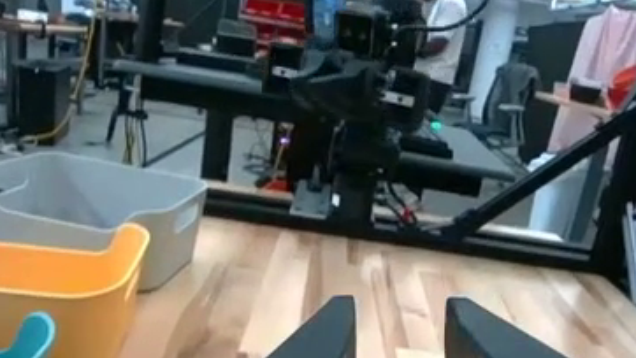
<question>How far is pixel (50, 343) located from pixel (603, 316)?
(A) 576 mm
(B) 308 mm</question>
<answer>(A) 576 mm</answer>
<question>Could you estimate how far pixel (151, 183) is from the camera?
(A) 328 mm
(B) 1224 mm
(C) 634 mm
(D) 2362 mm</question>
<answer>(C) 634 mm</answer>
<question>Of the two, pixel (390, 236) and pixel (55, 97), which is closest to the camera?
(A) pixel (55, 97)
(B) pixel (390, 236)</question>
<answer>(B) pixel (390, 236)</answer>
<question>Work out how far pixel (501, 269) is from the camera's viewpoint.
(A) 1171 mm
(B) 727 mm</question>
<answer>(B) 727 mm</answer>
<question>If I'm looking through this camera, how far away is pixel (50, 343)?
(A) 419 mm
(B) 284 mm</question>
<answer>(B) 284 mm</answer>
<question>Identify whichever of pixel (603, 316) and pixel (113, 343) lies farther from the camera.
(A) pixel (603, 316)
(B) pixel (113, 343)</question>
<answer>(A) pixel (603, 316)</answer>
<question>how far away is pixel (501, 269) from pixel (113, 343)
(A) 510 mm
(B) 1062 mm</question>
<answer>(A) 510 mm</answer>
